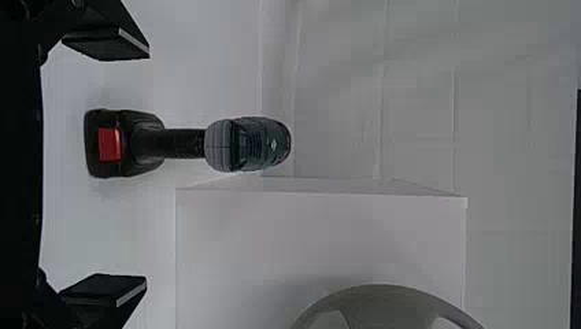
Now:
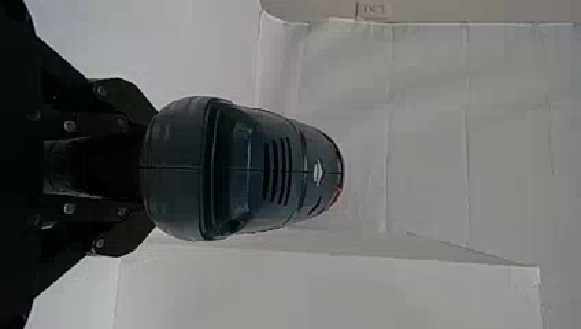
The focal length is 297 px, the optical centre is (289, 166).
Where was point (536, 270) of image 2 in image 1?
[465, 199]
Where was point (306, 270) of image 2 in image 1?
[306, 205]
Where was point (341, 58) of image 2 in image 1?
[339, 19]
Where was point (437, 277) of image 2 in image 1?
[398, 206]
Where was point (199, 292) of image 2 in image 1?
[233, 222]
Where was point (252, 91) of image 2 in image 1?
[257, 56]
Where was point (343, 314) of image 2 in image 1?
[333, 233]
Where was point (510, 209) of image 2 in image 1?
[489, 156]
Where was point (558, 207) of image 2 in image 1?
[531, 153]
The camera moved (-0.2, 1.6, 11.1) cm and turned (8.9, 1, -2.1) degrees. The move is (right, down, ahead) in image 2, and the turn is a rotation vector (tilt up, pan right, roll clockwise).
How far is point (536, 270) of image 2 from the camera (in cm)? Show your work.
Match in image 1: (465, 199)
Lens distortion: small
With the camera's turn undone = (465, 199) rotated by (-8.9, -1, 2.1) degrees = (461, 253)
Disparity in x = 461 - 536 = -75 px
Pixels from centre = 461 - 289 = 172 px
Depth = (focal length · move right - pixels from centre · move ahead) / disparity = (297 · (-0.2) - 172 · 11.1) / (-75) = (-59.4 - 1909.2) / (-75) = -1968.6 / (-75) = 26.2 cm
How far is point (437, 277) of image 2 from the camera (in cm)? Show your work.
Match in image 1: (398, 206)
Lens distortion: small
With the camera's turn undone = (398, 206) rotated by (-8.9, -1, 2.1) degrees = (393, 258)
Disparity in x = 393 - 437 = -44 px
Pixels from centre = 393 - 289 = 104 px
Depth = (focal length · move right - pixels from centre · move ahead) / disparity = (297 · (-0.2) - 104 · 11.1) / (-44) = (-59.4 - 1154.4) / (-44) = -1213.8 / (-44) = 27.6 cm
